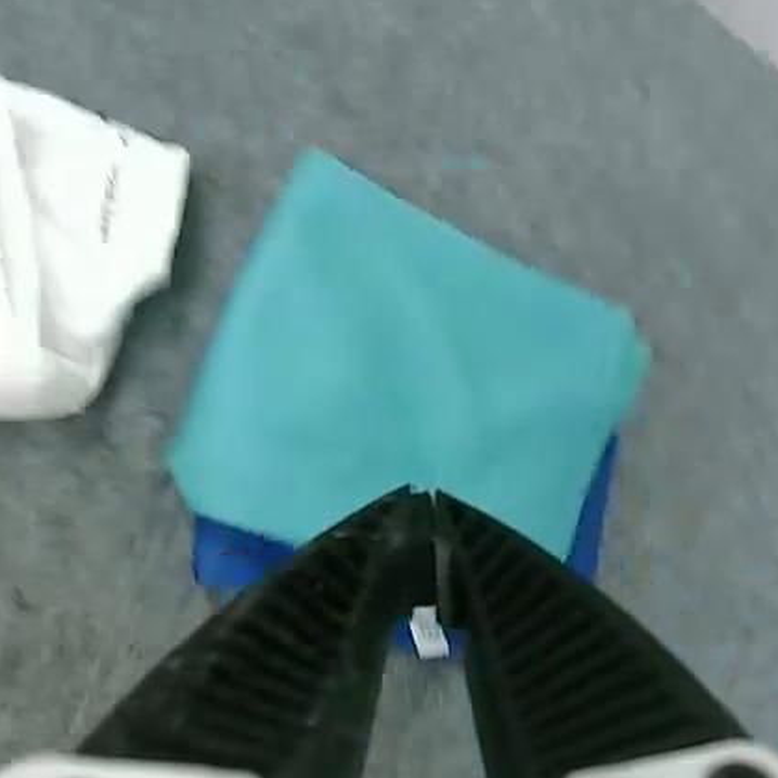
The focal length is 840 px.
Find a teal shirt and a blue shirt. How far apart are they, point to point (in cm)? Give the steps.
Teal shirt: at (409, 363), depth ≈ 32.1 cm
Blue shirt: at (227, 550), depth ≈ 29.9 cm
Gap in the image plane ≈ 9.2 cm
Depth gap = 32.1 - 29.9 = 2.2 cm
Total distance = sqrt(gap in the image plane^2 + depth gap^2) = sqrt(9.2^2 + 2.2^2) = 9.5 cm
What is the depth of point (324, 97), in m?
0.350
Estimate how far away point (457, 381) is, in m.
0.330
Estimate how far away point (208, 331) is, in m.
0.323
